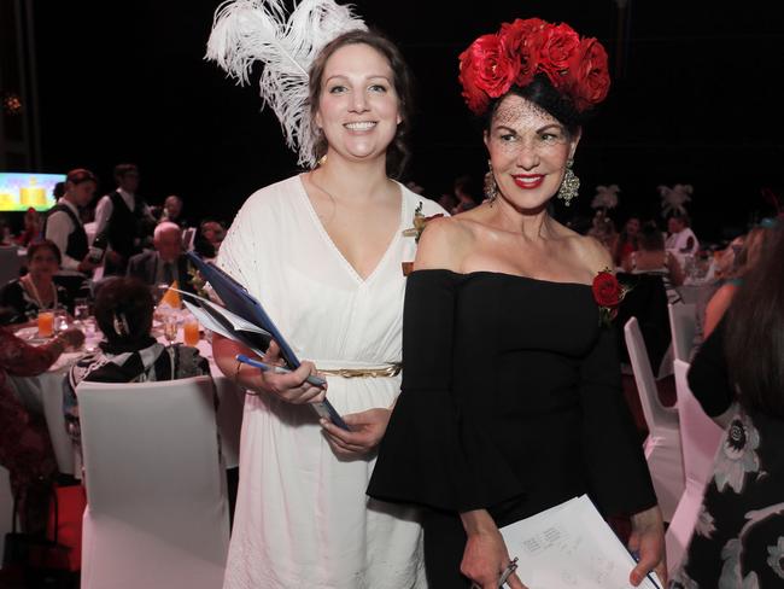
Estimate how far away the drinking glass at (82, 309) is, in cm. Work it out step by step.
Endpoints: (81, 298), (81, 321)
True span: about 13.0 cm
Span in the image = 321 - 298 = 23 px
Focal length: about 770 px
Distance = focal length * true span / span in the image = 770 * 13.0 / 23 = 435.2 cm
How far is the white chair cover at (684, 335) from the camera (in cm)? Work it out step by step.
Endpoints: (681, 301), (687, 362)
True span: about 32.4 cm
Span in the image = sqrt((687 - 681)^2 + (362 - 301)^2) = 61 px
Distance = focal length * true span / span in the image = 770 * 32.4 / 61 = 409.0 cm
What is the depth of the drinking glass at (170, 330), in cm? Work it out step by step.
Endpoints: (170, 314), (170, 343)
True span: about 14.6 cm
Span in the image = 343 - 314 = 29 px
Distance = focal length * true span / span in the image = 770 * 14.6 / 29 = 387.7 cm
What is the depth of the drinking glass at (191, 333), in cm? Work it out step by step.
Endpoints: (191, 321), (191, 346)
True span: about 12.7 cm
Span in the image = 346 - 321 = 25 px
Distance = focal length * true span / span in the image = 770 * 12.7 / 25 = 391.2 cm
